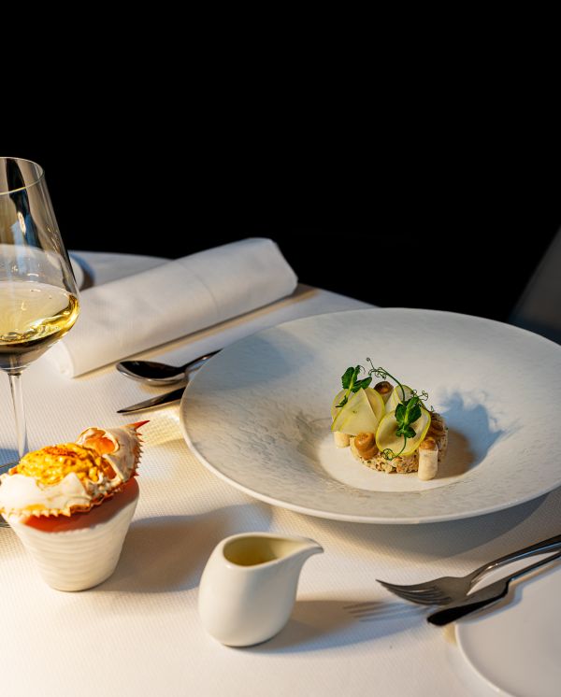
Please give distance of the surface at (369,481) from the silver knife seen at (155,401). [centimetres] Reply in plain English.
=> The distance is about 18.1 centimetres.
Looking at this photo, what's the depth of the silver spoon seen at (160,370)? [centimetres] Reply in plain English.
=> The depth is 105.6 centimetres.
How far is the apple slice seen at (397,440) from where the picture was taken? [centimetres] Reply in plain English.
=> Around 90.3 centimetres.
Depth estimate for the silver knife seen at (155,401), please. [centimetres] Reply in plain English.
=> Estimated at 99.5 centimetres.
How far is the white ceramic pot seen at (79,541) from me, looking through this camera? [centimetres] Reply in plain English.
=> The camera is 79.0 centimetres from the white ceramic pot seen at (79,541).
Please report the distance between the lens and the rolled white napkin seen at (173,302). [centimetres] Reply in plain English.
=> The rolled white napkin seen at (173,302) sits about 113.0 centimetres away.
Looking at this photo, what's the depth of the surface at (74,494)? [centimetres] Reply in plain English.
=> 77.8 centimetres or so.
